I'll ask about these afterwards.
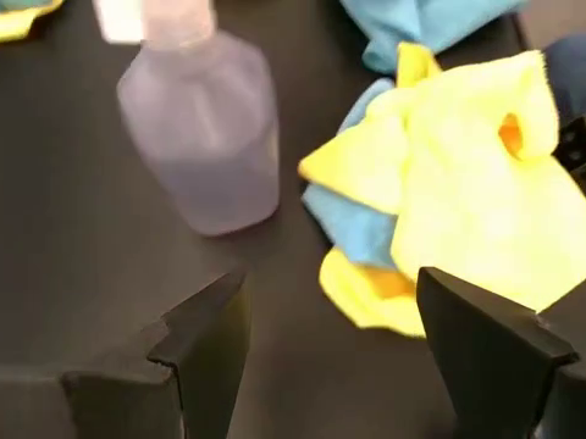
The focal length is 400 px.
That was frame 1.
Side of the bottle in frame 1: left.
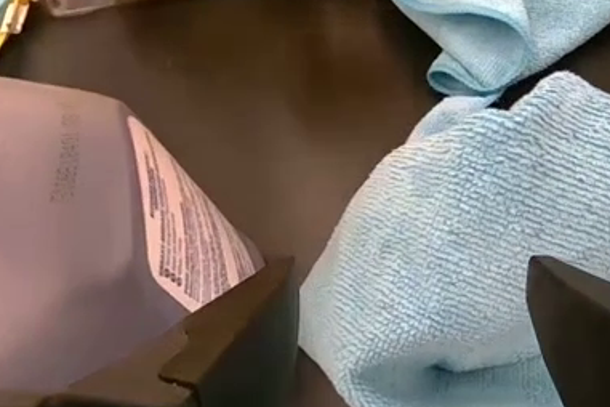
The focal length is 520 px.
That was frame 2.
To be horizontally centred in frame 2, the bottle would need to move right.
